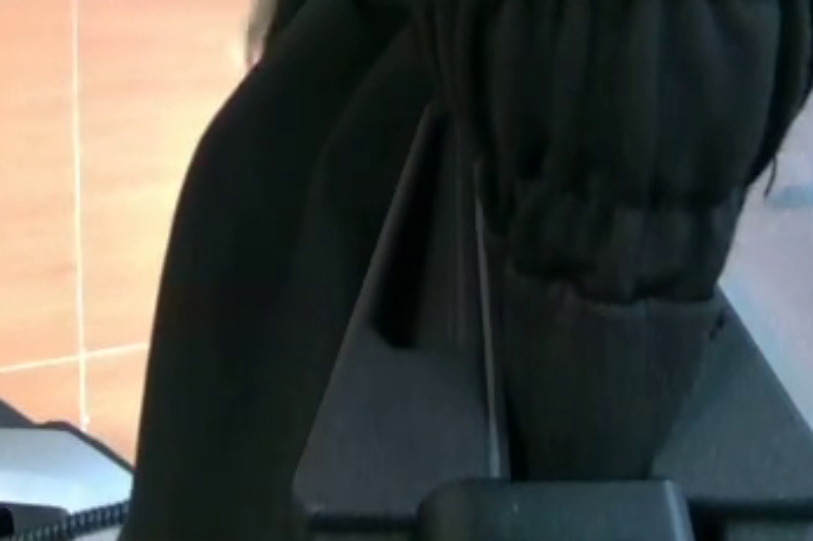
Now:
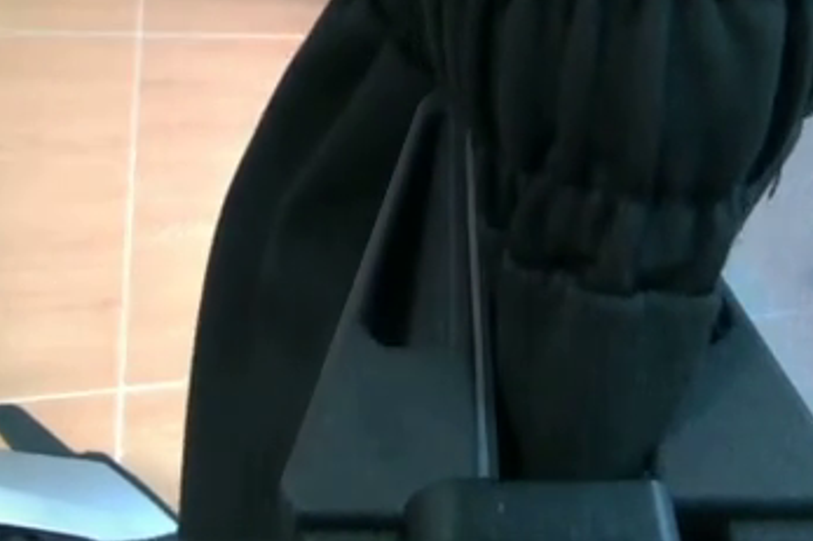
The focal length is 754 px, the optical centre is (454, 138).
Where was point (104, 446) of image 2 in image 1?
[66, 414]
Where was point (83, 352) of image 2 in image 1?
[39, 321]
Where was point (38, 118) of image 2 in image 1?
out of view
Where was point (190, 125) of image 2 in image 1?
[134, 83]
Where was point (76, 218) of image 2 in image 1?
[20, 186]
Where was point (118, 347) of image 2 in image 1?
[75, 314]
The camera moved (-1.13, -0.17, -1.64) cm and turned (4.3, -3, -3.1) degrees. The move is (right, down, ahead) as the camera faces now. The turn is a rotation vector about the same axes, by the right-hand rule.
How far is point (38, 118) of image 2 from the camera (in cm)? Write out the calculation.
In image 1: out of view, so can't triangulate
Estimated depth ≈ 141.3 cm
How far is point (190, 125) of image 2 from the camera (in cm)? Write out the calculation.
In image 1: (134, 83)
Lens distortion: small
Corrected for the turn = (134, 83) rotated by (-4.3, 3, 3.1) degrees = (182, 124)
Disparity in x = 182 − 190 = -8 px, too small to triangulate
Estimated depth ≈ 147.6 cm
